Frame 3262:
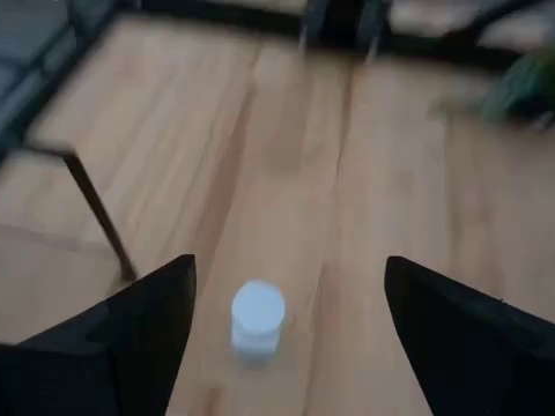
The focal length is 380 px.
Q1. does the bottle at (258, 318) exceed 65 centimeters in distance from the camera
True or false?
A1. false

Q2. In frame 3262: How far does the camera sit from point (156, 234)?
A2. 39.5 centimeters

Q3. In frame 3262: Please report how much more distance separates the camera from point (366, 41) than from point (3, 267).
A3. 27.5 centimeters

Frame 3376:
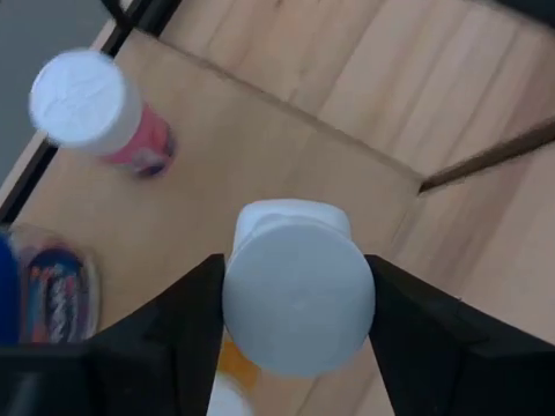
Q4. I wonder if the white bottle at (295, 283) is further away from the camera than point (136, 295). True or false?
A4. false

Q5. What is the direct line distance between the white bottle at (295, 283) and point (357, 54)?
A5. 23.0 centimeters

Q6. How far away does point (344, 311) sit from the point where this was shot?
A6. 9.2 centimeters

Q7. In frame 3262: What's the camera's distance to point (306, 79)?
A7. 55.9 centimeters

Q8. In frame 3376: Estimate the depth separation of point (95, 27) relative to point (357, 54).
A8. 91.5 centimeters

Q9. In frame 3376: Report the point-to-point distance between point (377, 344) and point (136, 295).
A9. 15.6 centimeters

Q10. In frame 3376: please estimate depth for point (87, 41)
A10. 118.4 centimeters

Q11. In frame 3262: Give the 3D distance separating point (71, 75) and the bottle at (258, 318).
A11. 46.7 centimeters

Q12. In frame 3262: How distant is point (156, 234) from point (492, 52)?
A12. 58.1 centimeters

